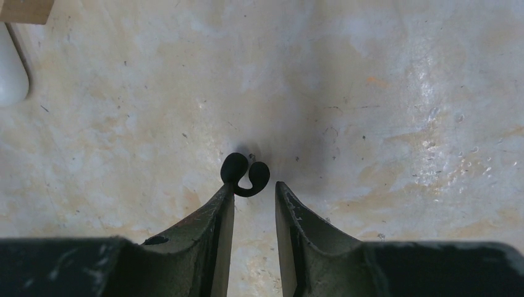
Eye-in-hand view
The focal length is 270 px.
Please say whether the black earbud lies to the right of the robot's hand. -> nope
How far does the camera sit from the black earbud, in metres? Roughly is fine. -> Close to 0.15 m.
